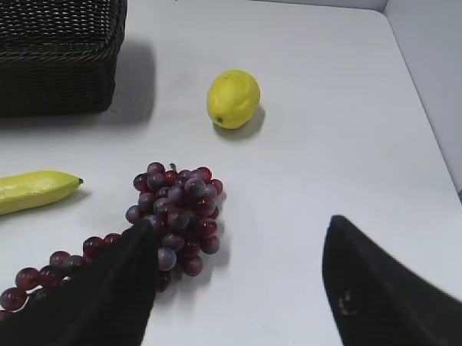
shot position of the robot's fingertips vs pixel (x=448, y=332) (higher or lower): higher
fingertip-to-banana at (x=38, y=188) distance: 31 centimetres
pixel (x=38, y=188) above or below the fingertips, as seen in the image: above
